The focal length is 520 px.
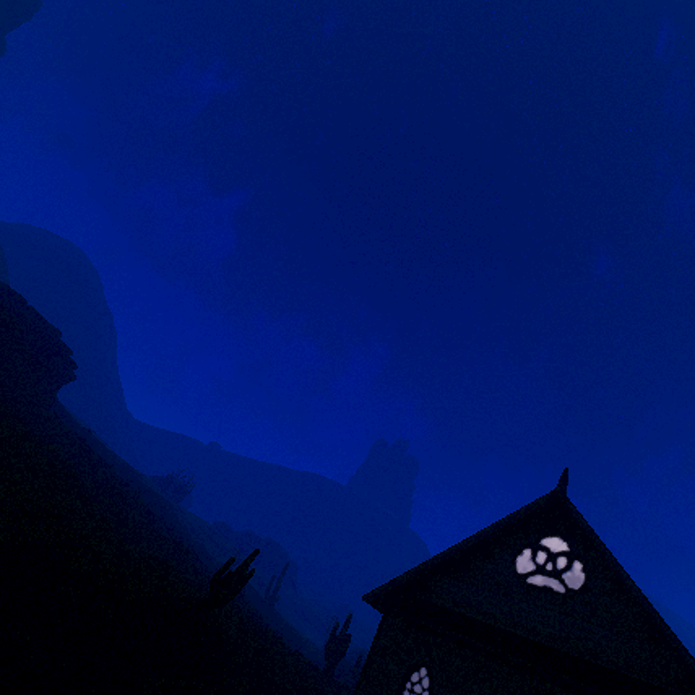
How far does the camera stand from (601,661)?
14.3m

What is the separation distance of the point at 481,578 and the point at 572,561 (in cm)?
297

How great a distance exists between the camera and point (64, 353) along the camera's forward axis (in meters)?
41.0

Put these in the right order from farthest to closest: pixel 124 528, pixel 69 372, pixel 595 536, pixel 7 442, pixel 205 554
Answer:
pixel 205 554, pixel 69 372, pixel 124 528, pixel 7 442, pixel 595 536

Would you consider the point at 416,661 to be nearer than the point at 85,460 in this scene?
Yes

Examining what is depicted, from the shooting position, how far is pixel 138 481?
52.1 m

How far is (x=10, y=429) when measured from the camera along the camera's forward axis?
23.9m

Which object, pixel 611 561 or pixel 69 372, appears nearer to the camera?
pixel 611 561

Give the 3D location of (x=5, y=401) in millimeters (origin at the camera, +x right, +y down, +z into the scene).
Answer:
(-20191, 3250, 30089)

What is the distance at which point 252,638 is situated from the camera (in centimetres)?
2229

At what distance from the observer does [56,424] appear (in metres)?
36.5

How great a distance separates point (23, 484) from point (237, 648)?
968cm

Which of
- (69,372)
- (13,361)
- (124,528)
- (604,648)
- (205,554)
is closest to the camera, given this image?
(604,648)

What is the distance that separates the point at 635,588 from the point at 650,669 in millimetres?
1961

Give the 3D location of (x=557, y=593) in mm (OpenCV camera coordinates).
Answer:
(6388, 7518, 15874)

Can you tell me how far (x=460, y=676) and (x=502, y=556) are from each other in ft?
12.8

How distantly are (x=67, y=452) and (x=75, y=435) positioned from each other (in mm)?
3374

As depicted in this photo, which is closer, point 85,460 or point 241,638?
point 241,638

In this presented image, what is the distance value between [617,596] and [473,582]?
4339 millimetres

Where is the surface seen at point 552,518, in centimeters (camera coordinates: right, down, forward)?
(671, 564, 1710)

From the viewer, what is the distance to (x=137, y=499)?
3878 centimetres

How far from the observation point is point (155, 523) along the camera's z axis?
3848 centimetres

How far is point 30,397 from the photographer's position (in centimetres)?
3394
